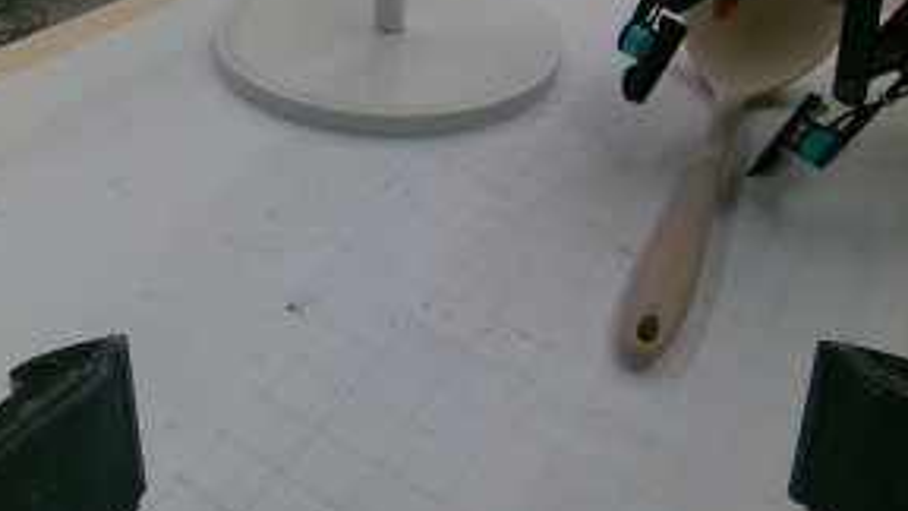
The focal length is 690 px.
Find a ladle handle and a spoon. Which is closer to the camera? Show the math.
Ladle handle: at (663, 276), depth ≈ 26.7 cm
Spoon: at (761, 48), depth ≈ 39.0 cm
Depths: 26.7 < 39.0
Closer: ladle handle
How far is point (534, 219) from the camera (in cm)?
31.4
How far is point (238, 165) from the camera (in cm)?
33.3
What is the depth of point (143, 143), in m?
0.344
